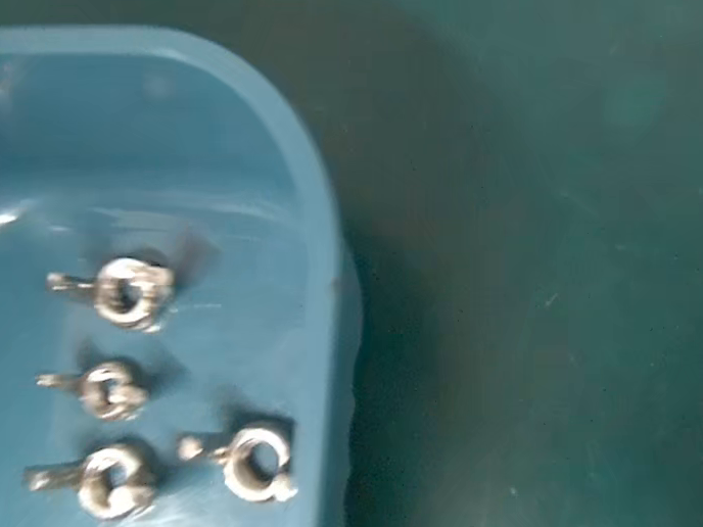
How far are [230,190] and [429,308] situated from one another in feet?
0.22

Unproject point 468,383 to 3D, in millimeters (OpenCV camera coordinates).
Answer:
(32, 31, 187)

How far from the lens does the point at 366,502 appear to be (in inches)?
7.23

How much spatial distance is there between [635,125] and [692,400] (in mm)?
71

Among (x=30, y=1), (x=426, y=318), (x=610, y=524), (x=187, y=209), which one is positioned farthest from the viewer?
(x=30, y=1)

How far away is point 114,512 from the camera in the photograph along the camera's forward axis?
7.71 inches

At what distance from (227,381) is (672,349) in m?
0.12

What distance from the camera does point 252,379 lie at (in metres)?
0.20

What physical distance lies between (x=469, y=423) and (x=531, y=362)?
0.075 feet

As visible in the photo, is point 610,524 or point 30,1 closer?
point 610,524

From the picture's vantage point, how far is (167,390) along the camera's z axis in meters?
0.20

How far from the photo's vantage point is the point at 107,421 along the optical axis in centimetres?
20.5

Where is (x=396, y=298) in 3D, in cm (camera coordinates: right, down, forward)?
(1.3, 1.0, 19.7)

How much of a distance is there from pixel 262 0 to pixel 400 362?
4.59 inches

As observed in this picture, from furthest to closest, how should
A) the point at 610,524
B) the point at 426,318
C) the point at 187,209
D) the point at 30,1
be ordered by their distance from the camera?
1. the point at 30,1
2. the point at 187,209
3. the point at 426,318
4. the point at 610,524

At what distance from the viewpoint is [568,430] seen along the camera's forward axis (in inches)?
7.05

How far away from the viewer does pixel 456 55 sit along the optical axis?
0.695 feet

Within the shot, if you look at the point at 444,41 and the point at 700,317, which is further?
the point at 444,41

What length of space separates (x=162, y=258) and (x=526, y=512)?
0.13 metres

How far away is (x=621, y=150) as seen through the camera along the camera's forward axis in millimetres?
195

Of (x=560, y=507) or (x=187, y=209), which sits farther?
(x=187, y=209)

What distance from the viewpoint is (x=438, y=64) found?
0.21 metres

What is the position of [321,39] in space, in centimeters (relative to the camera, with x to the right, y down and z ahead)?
(-0.9, -6.2, 22.2)
